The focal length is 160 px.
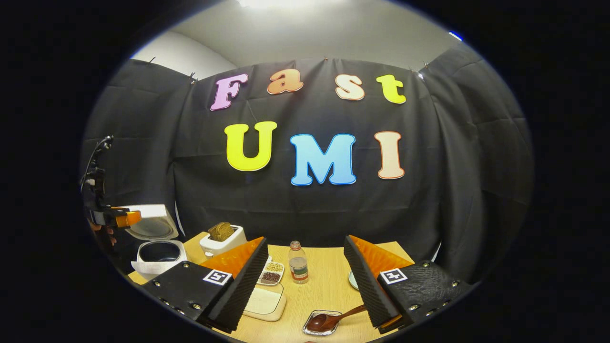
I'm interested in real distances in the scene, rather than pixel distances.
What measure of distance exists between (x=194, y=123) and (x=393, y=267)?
1172 millimetres

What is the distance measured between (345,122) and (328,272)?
869mm

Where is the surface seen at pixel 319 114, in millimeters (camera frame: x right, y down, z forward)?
(73, -402, 843)

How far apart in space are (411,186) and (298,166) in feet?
2.29

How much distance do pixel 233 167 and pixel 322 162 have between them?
1.708 ft

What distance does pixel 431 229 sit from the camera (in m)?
0.73

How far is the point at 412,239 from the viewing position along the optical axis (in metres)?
0.75

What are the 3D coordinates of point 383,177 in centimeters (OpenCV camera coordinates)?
(43.7, 2.1, 79.5)

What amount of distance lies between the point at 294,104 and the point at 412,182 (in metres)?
0.90

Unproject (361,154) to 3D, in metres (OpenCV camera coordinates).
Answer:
(0.309, -0.124, 0.816)

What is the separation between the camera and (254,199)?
846 millimetres

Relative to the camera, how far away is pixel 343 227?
31.76 inches

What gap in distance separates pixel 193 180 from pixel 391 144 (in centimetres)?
126.9

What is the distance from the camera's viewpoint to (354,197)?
2.652ft

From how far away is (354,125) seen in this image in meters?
0.83

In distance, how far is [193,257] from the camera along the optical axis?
507mm

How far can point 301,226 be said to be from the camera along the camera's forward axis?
32.54 inches

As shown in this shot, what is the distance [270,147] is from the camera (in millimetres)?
843
